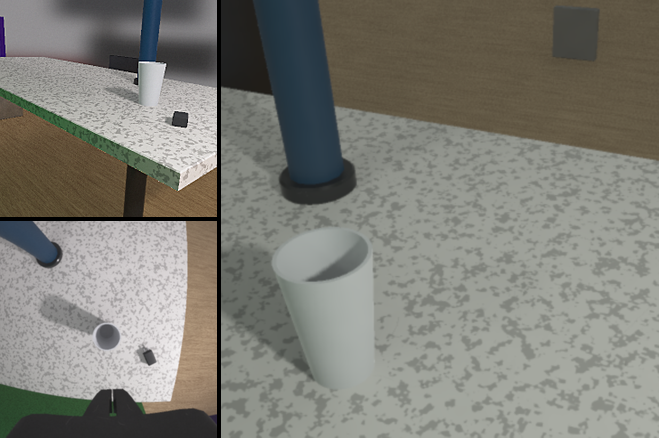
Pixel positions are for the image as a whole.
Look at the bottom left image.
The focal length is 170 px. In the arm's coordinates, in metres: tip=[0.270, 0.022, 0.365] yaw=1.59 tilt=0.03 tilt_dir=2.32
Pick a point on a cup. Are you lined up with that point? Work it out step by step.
Cup: at (106, 336)
Spot straight below the gripper: (107, 331)
Gap right in the image ~ -0.003 m
Gap up in the image ~ -0.017 m
Image right, in the arm's axes = (cos(yaw), sin(yaw)) = (cos(1.59), sin(1.59)) = (-0.019, 1.000)
Image up, in the arm's axes = (-sin(yaw), cos(yaw)) = (-1.000, -0.019)
Move = gap right * image right + gap up * image up = -0.003 * (-0.019, 1.000) + (-0.017) * (-1.000, -0.019) = (0.017, -0.003) m
Target = tip + move = (0.270, 0.022) + (0.017, -0.003) = (0.287, 0.019) m
Distance to move = sqrt(0.017**2 + (-0.003)**2) = 0.017 m
Lined up (within 0.02 m)? 0.017 < 0.02, so yes
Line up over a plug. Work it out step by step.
Plug: at (149, 357)
Spot straight below the gripper: (107, 331)
Gap right in the image ~ 0.130 m
Gap up in the image ~ -0.088 m
Image right, in the arm's axes = (cos(yaw), sin(yaw)) = (cos(1.59), sin(1.59)) = (-0.019, 1.000)
Image up, in the arm's axes = (-sin(yaw), cos(yaw)) = (-1.000, -0.019)
Move = gap right * image right + gap up * image up = 0.130 * (-0.019, 1.000) + (-0.088) * (-1.000, -0.019) = (0.086, 0.132) m
Target = tip + move = (0.270, 0.022) + (0.086, 0.132) = (0.356, 0.154) m
Distance to move = sqrt(0.086**2 + 0.132**2) = 0.158 m
Lined up before the move (within 0.02 m)? 0.158 >= 0.02, so no
